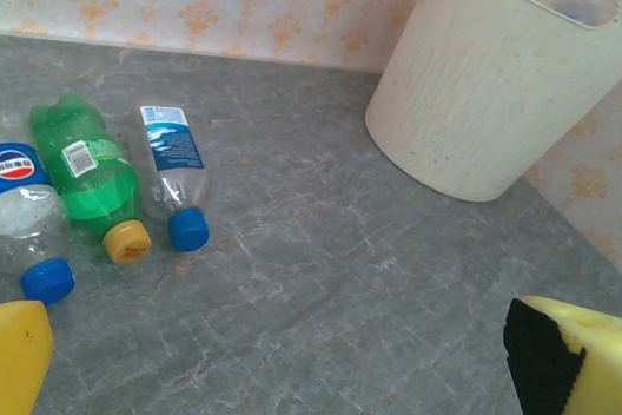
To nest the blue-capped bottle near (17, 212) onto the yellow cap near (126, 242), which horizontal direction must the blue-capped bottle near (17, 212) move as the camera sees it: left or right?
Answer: Right
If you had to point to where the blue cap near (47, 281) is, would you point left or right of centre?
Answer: Left
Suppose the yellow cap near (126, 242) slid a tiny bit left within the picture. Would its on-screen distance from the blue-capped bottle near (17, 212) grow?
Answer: No
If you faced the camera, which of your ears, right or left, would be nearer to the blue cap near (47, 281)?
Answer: Right
